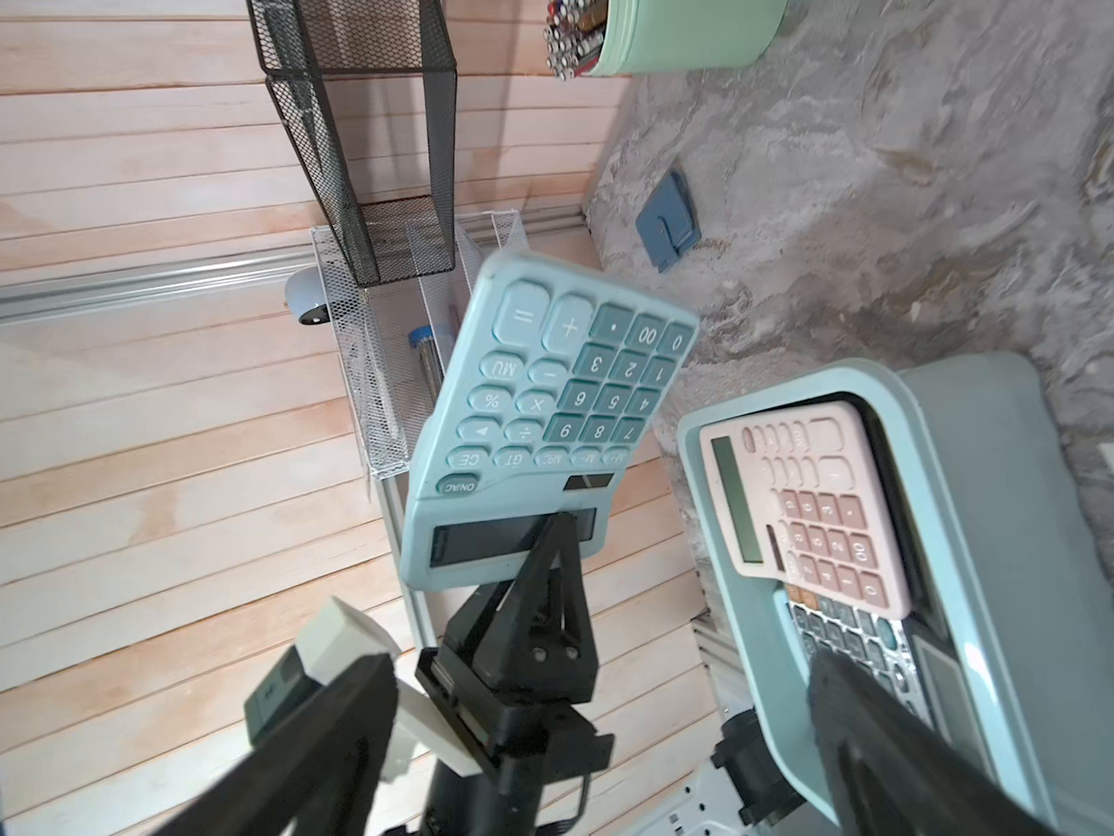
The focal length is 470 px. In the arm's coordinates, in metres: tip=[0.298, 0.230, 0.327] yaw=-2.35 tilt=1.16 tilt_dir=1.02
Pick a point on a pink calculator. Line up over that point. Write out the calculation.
Pink calculator: pixel (810, 499)
Where the gripper would land: right of the image
Offset right in the image ≈ -0.091 m
Offset up in the image ≈ -0.126 m
Image right, in the arm's axes = (cos(yaw), sin(yaw)) = (cos(-2.35), sin(-2.35)) = (-0.703, -0.711)
Image up, in the arm's axes = (-sin(yaw), cos(yaw)) = (0.711, -0.703)
Move = offset right × image right + offset up × image up = -0.091 × (-0.703, -0.711) + (-0.126) × (0.711, -0.703) = (-0.026, 0.153) m
New position = tip + move = (0.298, 0.230) + (-0.026, 0.153) = (0.272, 0.383) m
Length of the move = √((-0.026)² + 0.153²) = 0.155 m
Lined up before the move (within 0.02 m)? 0.155 ≥ 0.02, so no
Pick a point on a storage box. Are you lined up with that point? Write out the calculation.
Storage box: pixel (991, 507)
Where the gripper would land: right of the image
Offset right in the image ≈ -0.024 m
Offset up in the image ≈ -0.080 m
Image right, in the arm's axes = (cos(yaw), sin(yaw)) = (cos(-2.35), sin(-2.35)) = (-0.703, -0.711)
Image up, in the arm's axes = (-sin(yaw), cos(yaw)) = (0.711, -0.703)
Move = offset right × image right + offset up × image up = -0.024 × (-0.703, -0.711) + (-0.080) × (0.711, -0.703) = (-0.040, 0.073) m
New position = tip + move = (0.298, 0.230) + (-0.040, 0.073) = (0.258, 0.303) m
Length of the move = √((-0.040)² + 0.073²) = 0.083 m
Lined up (within 0.02 m)? 0.083 ≥ 0.02, so no
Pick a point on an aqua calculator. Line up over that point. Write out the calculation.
Aqua calculator: pixel (565, 391)
Where the gripper would land: right of the image
Offset right in the image ≈ -0.111 m
Offset up in the image ≈ -0.016 m
Image right, in the arm's axes = (cos(yaw), sin(yaw)) = (cos(-2.35), sin(-2.35)) = (-0.703, -0.711)
Image up, in the arm's axes = (-sin(yaw), cos(yaw)) = (0.711, -0.703)
Move = offset right × image right + offset up × image up = -0.111 × (-0.703, -0.711) + (-0.016) × (0.711, -0.703) = (0.067, 0.090) m
New position = tip + move = (0.298, 0.230) + (0.067, 0.090) = (0.365, 0.320) m
Length of the move = √(0.067² + 0.090²) = 0.112 m
Lined up before the move (within 0.02 m)? 0.112 ≥ 0.02, so no
